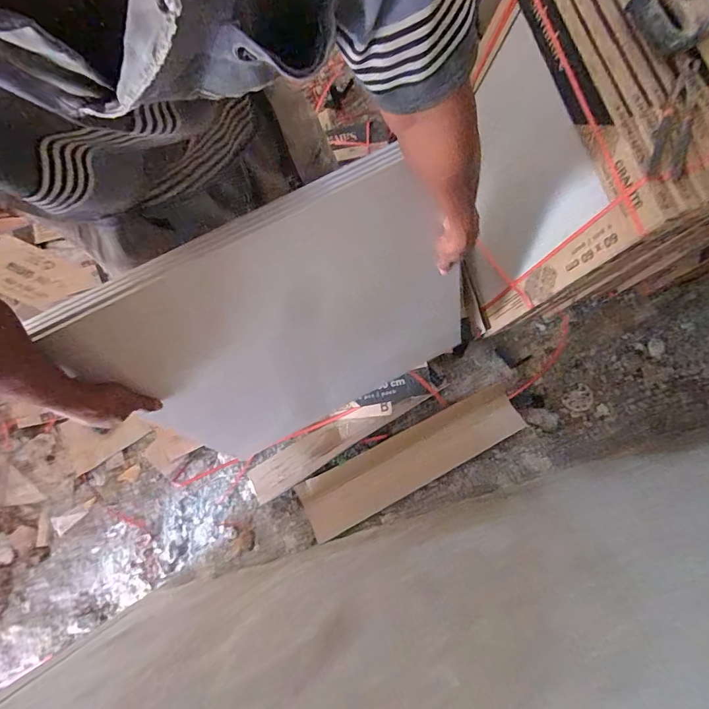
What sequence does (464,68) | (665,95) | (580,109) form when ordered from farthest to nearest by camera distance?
(580,109)
(665,95)
(464,68)

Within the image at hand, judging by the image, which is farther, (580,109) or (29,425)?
(29,425)

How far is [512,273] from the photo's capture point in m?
0.946

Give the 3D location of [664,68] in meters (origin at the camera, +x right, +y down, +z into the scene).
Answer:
(0.513, -0.471, 0.620)

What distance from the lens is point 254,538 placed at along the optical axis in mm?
1055

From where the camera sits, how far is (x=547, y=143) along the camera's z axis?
0.780 m

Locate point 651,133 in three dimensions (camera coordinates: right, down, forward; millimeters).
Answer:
(483, -359, 618)

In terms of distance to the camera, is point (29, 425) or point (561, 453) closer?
point (561, 453)

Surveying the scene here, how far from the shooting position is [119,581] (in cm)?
113.0

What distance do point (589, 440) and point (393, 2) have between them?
1108 millimetres

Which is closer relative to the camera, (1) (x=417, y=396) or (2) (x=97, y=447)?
(1) (x=417, y=396)

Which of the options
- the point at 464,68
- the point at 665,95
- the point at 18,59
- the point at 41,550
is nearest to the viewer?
the point at 18,59

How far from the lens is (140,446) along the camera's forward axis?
4.027 ft

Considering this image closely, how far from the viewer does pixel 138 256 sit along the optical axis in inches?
21.40

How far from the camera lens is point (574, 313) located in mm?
1130

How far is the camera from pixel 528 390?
1.141m

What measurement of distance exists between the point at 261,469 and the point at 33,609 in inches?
25.77

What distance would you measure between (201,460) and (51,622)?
1.667 ft

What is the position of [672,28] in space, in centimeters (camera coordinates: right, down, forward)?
(52.9, -54.1, 61.8)

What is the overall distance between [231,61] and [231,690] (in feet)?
1.909

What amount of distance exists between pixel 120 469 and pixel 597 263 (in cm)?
127.8

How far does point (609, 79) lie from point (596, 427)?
81.1cm

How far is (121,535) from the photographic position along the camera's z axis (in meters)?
1.156
